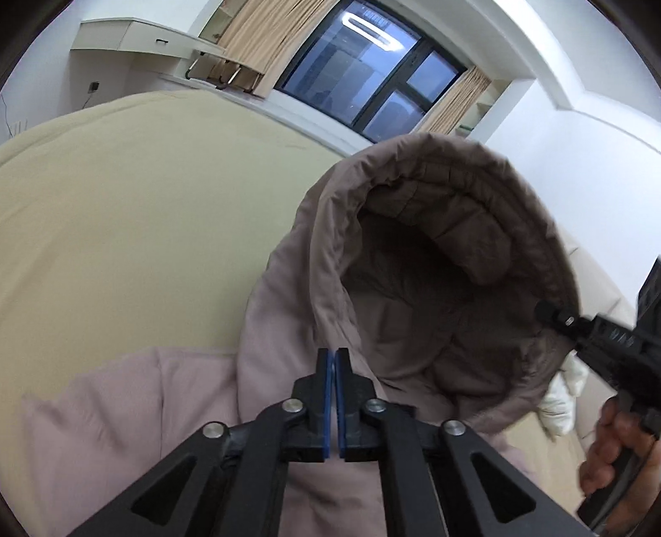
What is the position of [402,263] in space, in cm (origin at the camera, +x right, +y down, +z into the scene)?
(6.5, -0.5, 22.8)

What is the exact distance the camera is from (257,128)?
78.4 cm

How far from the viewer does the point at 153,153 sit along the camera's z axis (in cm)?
32.2

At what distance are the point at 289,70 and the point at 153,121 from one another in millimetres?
2355

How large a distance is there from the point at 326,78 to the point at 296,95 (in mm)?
361

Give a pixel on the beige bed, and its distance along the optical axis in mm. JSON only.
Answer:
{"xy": [141, 228], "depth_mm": 214}

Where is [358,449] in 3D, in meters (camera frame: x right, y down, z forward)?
(0.008, 0.049, 0.057)

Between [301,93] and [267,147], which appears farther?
[301,93]

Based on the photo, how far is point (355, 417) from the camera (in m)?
0.07

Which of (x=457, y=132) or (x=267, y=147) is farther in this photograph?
(x=457, y=132)

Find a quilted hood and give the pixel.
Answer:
(448, 258)

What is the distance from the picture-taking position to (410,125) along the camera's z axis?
2.51 meters

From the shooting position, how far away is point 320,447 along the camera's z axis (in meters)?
0.06

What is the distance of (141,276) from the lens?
17.9cm

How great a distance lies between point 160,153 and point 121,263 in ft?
0.88

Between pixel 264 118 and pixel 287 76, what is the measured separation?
167.8 centimetres

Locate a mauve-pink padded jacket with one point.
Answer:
[288, 299]

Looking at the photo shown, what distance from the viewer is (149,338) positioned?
149mm

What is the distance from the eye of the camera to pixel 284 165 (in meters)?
0.61

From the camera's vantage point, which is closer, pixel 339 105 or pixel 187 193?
pixel 187 193
